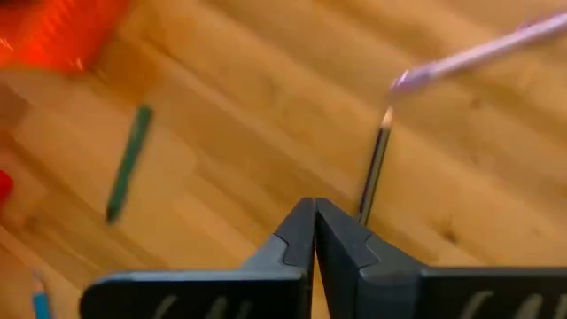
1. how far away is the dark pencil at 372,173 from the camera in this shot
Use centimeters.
Maybe 19.1 cm.
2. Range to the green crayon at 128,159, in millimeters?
It's 209 mm away.
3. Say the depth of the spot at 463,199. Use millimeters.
That's 184 mm.
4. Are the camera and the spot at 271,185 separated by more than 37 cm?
no
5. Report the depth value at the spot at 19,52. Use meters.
It's 0.171 m away.
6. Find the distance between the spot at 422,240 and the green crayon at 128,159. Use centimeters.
It's about 21.2 cm.
